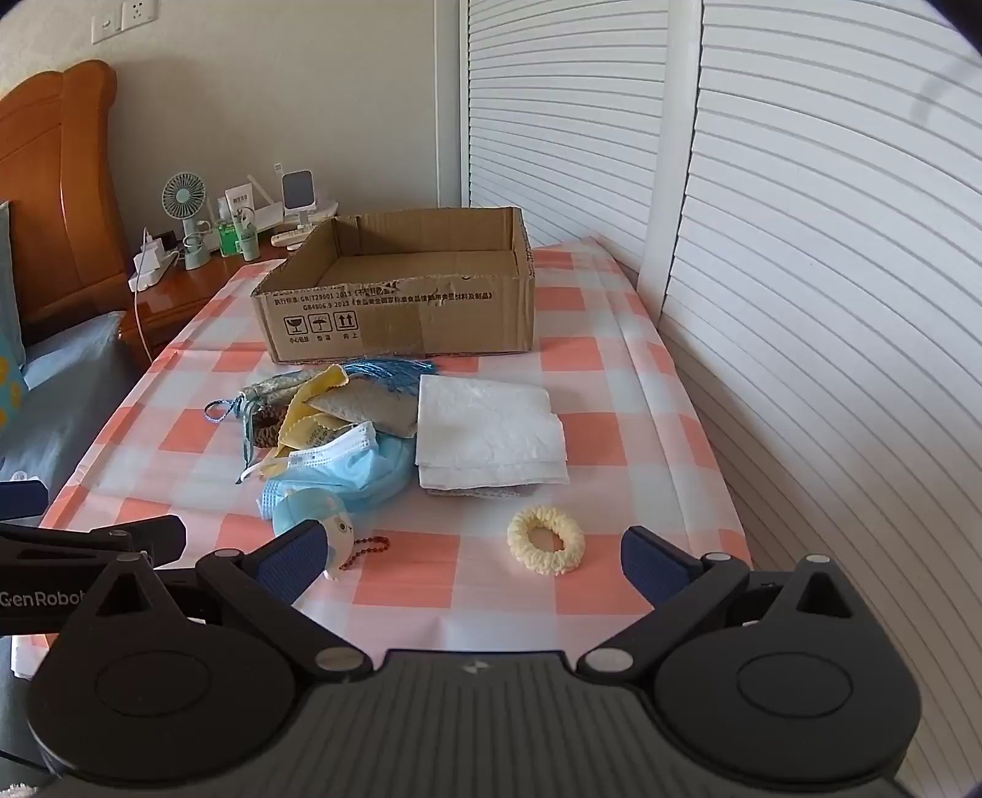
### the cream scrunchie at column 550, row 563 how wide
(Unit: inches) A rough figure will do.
Maybe 2 in.

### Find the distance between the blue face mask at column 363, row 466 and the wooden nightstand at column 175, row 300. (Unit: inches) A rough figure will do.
Approximately 27 in.

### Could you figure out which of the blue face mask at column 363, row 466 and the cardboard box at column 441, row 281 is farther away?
That's the cardboard box.

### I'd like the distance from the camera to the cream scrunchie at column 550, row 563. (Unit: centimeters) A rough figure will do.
The depth is 25 cm.

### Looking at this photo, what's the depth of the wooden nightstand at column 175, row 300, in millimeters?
Estimated at 699 mm.

